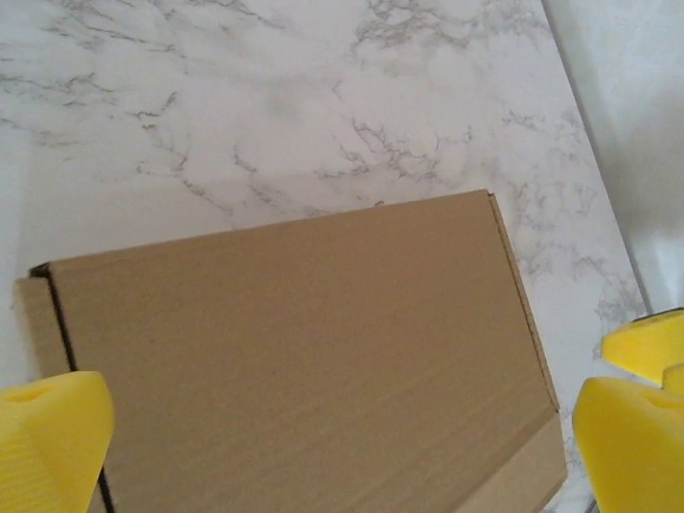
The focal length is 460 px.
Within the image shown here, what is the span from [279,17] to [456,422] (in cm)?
27.5

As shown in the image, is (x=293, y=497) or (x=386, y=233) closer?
(x=293, y=497)

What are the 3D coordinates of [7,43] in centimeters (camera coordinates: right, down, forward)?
(-14.7, -9.4, 20.0)

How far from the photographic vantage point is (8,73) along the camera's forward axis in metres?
0.198

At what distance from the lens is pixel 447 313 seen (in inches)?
10.46

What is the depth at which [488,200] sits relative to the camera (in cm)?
32.0

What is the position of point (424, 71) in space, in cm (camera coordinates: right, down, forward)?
(7.1, -15.9, 39.6)

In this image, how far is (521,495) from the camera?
0.890 feet

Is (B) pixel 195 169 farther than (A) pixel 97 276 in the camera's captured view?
Yes

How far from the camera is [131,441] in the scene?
151 millimetres

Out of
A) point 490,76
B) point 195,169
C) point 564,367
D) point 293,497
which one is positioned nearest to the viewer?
point 293,497

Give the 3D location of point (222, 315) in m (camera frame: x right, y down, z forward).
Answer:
(-0.047, 0.023, 0.181)

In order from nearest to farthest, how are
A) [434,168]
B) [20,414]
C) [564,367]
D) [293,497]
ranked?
[20,414]
[293,497]
[434,168]
[564,367]

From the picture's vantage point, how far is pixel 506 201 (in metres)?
0.433

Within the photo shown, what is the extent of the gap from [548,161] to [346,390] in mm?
410

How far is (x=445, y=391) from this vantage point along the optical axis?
0.250 m

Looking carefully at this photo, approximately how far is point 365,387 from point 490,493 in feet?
0.352

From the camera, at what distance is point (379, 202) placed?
12.83 inches

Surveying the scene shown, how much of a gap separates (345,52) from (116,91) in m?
0.174

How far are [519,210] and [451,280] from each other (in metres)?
0.209

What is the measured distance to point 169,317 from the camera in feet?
0.551

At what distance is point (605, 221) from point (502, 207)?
0.232 metres

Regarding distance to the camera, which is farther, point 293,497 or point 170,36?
point 170,36
